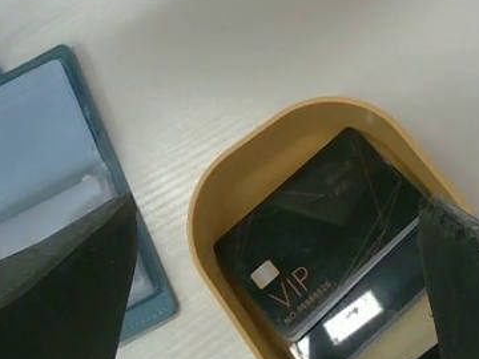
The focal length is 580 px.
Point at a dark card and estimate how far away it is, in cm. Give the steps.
Position in the image: (306, 245)
Edge pixels: (251, 297), (389, 163)
Span in pixels = √((389 - 251)² + (297 - 163)²) = 192 px
Actual span ≈ 8.3 cm
Distance from the camera = focal length · actual span / span in pixels = 580 · 8.3 / 192 = 25.1 cm
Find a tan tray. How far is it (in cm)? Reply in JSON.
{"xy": [254, 166], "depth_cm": 25.7}
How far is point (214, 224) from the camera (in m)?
0.26
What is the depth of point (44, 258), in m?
0.10
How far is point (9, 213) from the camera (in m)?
0.28
